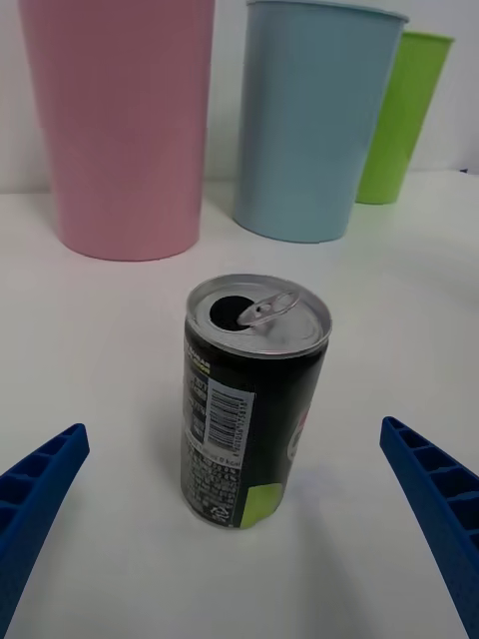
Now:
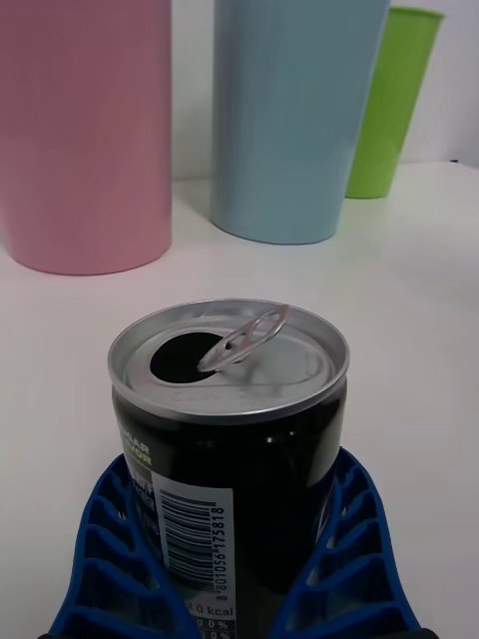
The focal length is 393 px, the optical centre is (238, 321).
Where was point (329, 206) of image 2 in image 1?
[340, 209]
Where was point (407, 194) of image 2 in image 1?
[415, 201]
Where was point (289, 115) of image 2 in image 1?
[308, 129]
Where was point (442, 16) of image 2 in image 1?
[452, 40]
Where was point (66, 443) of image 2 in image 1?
[121, 386]
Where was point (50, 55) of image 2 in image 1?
[114, 79]
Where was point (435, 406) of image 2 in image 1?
[416, 377]
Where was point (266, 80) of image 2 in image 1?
[289, 98]
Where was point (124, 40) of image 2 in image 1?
[173, 67]
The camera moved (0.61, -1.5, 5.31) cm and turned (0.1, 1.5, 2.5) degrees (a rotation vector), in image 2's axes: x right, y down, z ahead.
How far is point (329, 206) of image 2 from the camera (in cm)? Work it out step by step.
In image 1: (340, 209)
Lens distortion: small
With the camera's turn undone = (340, 209) rotated by (-0.1, -1.5, -2.5) degrees = (324, 206)
Shift in x = 324 - 329 = -5 px, too small to triangulate
Depth by eye ≈ 41.3 cm
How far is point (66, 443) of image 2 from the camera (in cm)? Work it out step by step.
In image 1: (121, 386)
Lens distortion: small
With the camera's turn undone = (121, 386) rotated by (-0.1, -1.5, -2.5) degrees = (113, 393)
Shift in y = 393 - 443 = -50 px
Pixels from centre = 393 - 321 = 72 px
Depth = (focal length * move down - pixels from centre * move ahead) / shift = (393 * (-1.5) - 72 * 5.31) / (-50) = (-589.5 - 382.32) / (-50) = -971.82 / (-50) = 19.4 cm
